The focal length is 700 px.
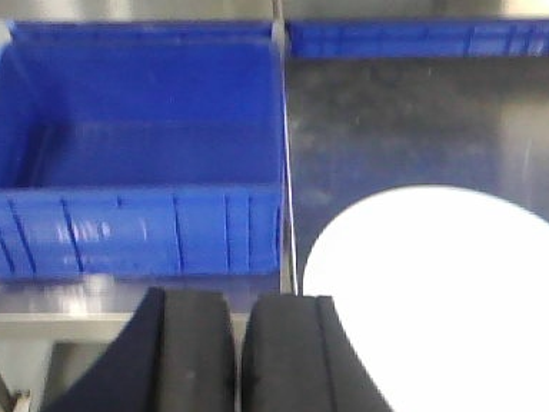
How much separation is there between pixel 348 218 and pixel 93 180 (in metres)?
0.69

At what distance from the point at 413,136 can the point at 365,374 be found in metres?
0.48

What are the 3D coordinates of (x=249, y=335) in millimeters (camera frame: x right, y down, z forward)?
(-4, 19, 106)

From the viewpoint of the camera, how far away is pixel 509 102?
591 mm

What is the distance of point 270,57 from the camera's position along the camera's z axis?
108.6 cm

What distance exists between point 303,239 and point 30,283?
583 millimetres

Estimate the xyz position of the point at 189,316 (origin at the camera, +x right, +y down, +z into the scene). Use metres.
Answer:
(-0.013, 0.017, 0.109)

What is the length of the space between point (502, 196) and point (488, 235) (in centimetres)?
4.6

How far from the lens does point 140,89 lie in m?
1.12

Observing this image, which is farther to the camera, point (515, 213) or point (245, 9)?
point (245, 9)

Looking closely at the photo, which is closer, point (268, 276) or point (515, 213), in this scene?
point (515, 213)

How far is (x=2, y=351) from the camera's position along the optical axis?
1.28m

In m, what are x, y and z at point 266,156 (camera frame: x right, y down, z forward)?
(-0.013, -0.079, 1.125)

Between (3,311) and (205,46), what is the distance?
48.1cm

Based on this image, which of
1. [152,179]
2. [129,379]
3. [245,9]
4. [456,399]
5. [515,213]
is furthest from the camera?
[152,179]

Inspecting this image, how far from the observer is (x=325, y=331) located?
0.344ft

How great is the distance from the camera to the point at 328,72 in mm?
617

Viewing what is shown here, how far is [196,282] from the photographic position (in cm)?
96.0

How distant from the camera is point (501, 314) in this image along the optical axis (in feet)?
1.49

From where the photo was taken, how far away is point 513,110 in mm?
584

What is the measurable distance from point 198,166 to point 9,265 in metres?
0.33

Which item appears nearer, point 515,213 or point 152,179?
point 515,213

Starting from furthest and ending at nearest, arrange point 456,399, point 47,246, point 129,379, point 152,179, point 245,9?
point 152,179 → point 47,246 → point 245,9 → point 456,399 → point 129,379
